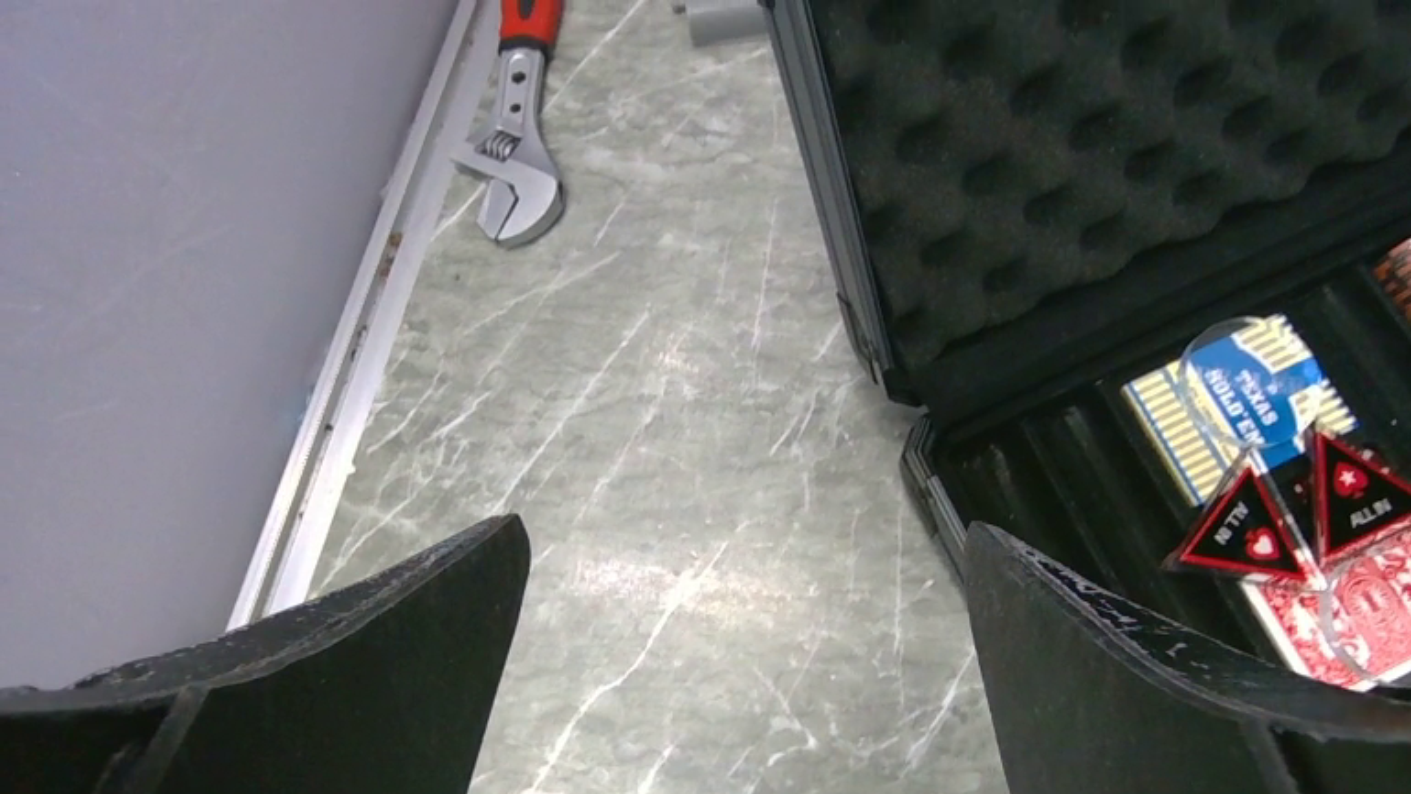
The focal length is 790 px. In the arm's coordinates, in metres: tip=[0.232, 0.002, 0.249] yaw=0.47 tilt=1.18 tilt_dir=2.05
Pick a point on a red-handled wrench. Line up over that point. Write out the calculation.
Red-handled wrench: at (504, 154)
Where the gripper would land: (762, 624)
Offset right in the picture ~ -0.147 m
Offset up in the picture ~ 0.251 m
Picture right, in the arm's axes = (cos(yaw), sin(yaw)) = (cos(0.47), sin(0.47)) = (0.892, 0.453)
Picture up, in the arm's axes = (-sin(yaw), cos(yaw)) = (-0.453, 0.892)
Move = offset right * picture right + offset up * picture up = -0.147 * (0.892, 0.453) + 0.251 * (-0.453, 0.892) = (-0.245, 0.157) m
New position = tip + move = (0.232, 0.002) + (-0.245, 0.157) = (-0.013, 0.159) m
Length of the move = sqrt((-0.245)**2 + 0.157**2) = 0.291 m
Lined up already (within 0.02 m)? 0.291 >= 0.02, so no
